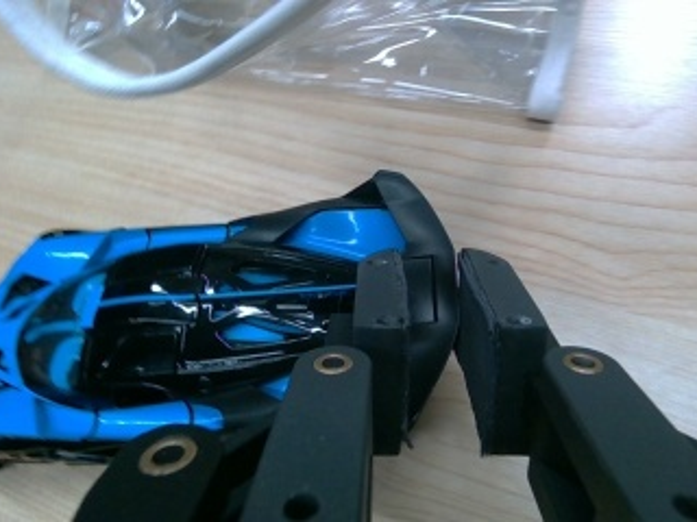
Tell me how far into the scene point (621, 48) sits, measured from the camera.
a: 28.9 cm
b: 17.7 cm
b
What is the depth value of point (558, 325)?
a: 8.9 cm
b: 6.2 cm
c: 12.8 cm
c
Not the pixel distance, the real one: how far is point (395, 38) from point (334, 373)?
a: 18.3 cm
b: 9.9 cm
a
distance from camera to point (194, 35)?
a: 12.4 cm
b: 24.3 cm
b
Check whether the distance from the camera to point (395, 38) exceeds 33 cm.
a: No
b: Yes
a
